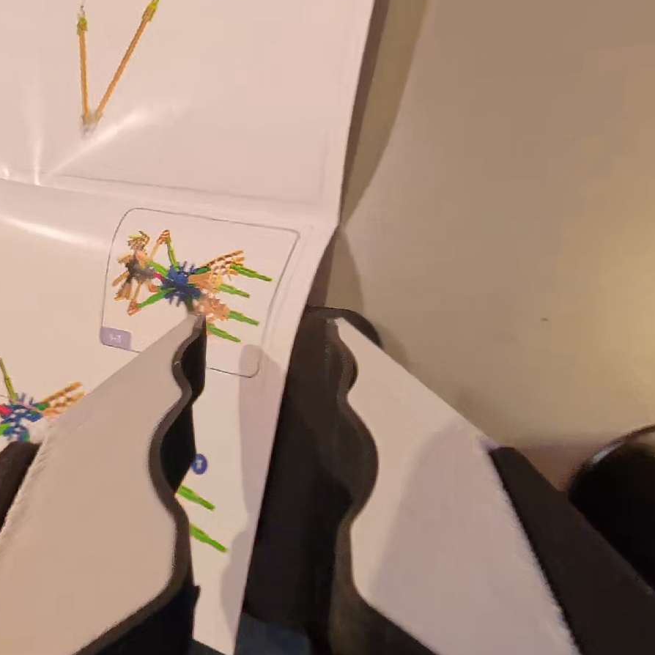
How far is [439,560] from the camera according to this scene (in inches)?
2.91

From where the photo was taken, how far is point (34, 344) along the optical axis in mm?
230

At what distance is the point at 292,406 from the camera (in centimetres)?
17.6

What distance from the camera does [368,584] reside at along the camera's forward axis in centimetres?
7.0

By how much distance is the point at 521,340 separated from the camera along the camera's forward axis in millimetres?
166

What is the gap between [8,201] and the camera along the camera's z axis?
25.5 centimetres

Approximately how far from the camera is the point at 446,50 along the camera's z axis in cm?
18.7

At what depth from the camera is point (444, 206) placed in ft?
0.593

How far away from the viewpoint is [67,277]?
232 mm
